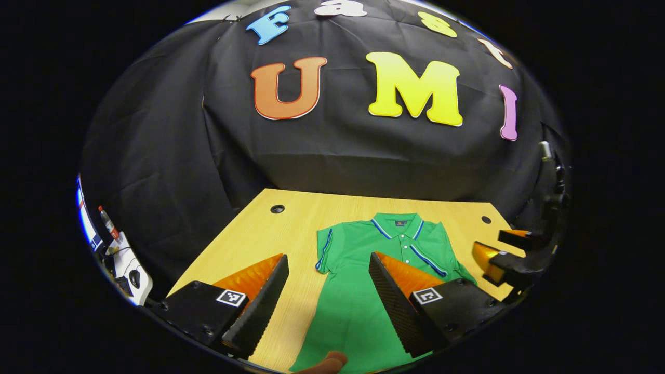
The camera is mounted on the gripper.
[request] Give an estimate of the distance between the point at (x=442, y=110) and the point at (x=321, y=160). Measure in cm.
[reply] Roughly 49.0 centimeters
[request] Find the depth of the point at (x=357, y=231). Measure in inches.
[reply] Roughly 18.3 inches
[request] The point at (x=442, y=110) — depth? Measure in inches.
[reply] Roughly 15.9 inches
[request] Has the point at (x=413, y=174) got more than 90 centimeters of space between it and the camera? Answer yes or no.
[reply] No
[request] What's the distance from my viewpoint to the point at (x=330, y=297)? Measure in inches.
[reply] Roughly 10.7 inches
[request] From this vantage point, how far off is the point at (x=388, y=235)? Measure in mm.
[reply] Roughly 440 millimeters
